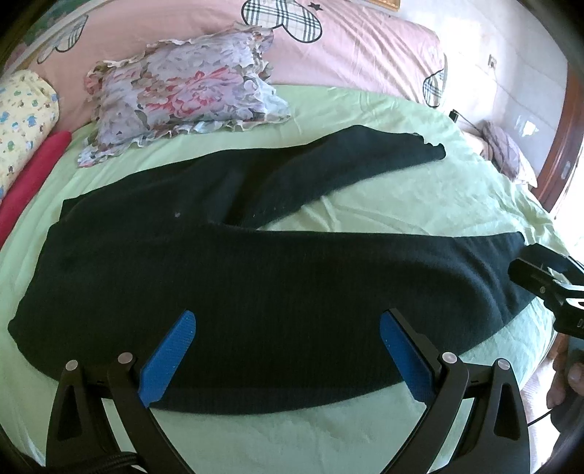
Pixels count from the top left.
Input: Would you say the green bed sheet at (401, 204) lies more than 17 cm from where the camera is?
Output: yep
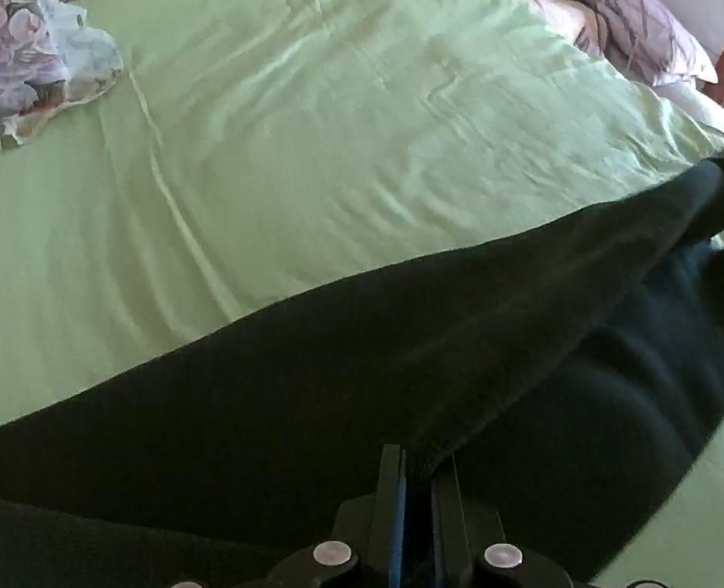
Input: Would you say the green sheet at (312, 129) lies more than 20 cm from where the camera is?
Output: yep
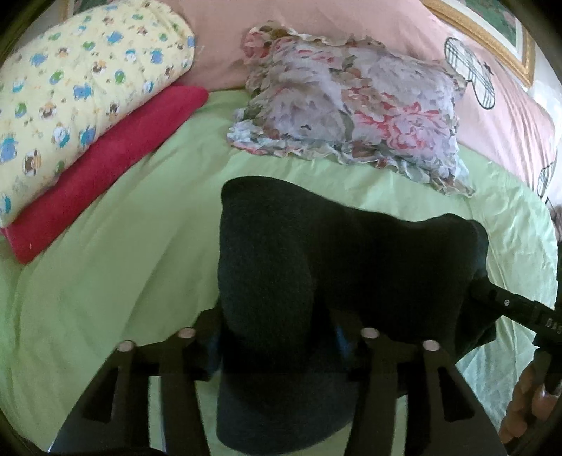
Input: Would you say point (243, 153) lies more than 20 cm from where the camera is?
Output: yep
